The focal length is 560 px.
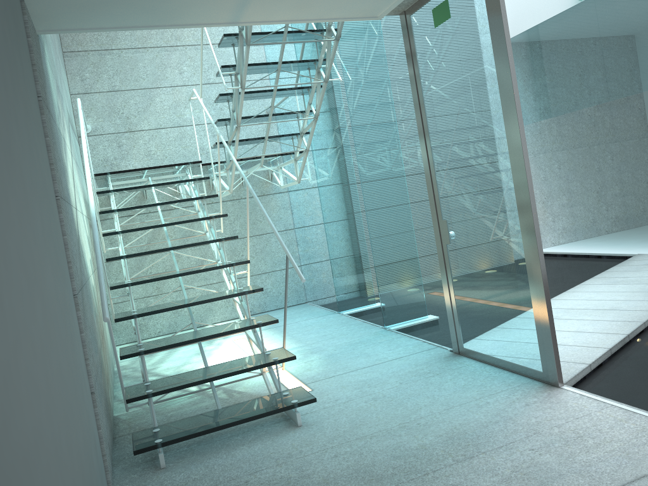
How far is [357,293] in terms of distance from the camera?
15.3 ft

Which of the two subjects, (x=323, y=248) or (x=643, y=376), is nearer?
(x=643, y=376)

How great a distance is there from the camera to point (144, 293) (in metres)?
5.46

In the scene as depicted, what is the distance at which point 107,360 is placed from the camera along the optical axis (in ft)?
12.1

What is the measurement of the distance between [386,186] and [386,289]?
2.60 ft

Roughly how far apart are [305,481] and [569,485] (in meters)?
0.91

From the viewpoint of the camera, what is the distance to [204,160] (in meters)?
5.70

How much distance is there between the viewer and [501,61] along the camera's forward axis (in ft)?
8.43

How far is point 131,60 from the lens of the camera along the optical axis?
548cm

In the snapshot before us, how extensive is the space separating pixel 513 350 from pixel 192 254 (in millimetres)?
3614

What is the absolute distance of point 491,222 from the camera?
2845mm

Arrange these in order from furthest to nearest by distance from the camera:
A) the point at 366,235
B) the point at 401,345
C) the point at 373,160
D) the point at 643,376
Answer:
the point at 366,235, the point at 373,160, the point at 401,345, the point at 643,376

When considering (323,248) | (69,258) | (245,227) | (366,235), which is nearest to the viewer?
(69,258)

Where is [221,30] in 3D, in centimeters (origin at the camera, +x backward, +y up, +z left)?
(-580, 200, 106)

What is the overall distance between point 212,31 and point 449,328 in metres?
4.02

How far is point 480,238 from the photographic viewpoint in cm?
295

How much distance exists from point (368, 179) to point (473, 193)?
1258 millimetres

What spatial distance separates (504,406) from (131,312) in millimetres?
2018

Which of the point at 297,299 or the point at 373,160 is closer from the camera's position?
the point at 373,160

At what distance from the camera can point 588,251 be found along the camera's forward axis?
636 centimetres

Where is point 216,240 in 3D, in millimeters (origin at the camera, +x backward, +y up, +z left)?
(-3678, -113, 703)

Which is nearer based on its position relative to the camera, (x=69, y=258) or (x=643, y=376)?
(x=69, y=258)

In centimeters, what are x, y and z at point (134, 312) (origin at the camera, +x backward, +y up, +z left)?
(-315, -50, 107)
